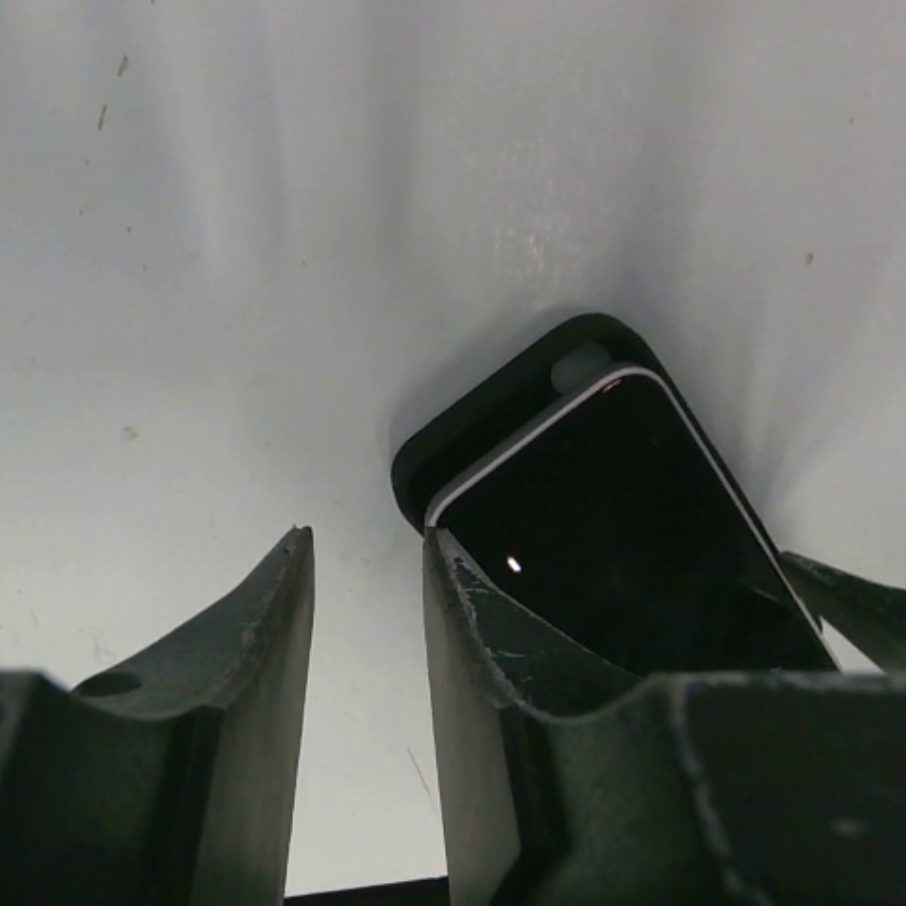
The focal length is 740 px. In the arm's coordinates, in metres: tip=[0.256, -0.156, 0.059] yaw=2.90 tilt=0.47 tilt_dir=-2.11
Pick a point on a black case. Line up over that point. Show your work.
Black case: pixel (465, 425)
Spot straight below the gripper: (341, 446)
Error right in the image ~ 0.031 m
Error up in the image ~ 0.007 m
Image right, in the arm's axes = (cos(yaw), sin(yaw)) = (cos(2.90), sin(2.90)) = (-0.971, 0.239)
Image up, in the arm's axes = (-sin(yaw), cos(yaw)) = (-0.239, -0.971)
Move = error right * image right + error up * image up = 0.031 * (-0.971, 0.239) + 0.007 * (-0.239, -0.971) = (-0.032, 0.001) m
New position = tip + move = (0.256, -0.156) + (-0.032, 0.001) = (0.224, -0.155) m
Length of the move = sqrt((-0.032)**2 + 0.001**2) = 0.032 m
Lined up before the move (within 0.02 m)? 0.032 >= 0.02, so no
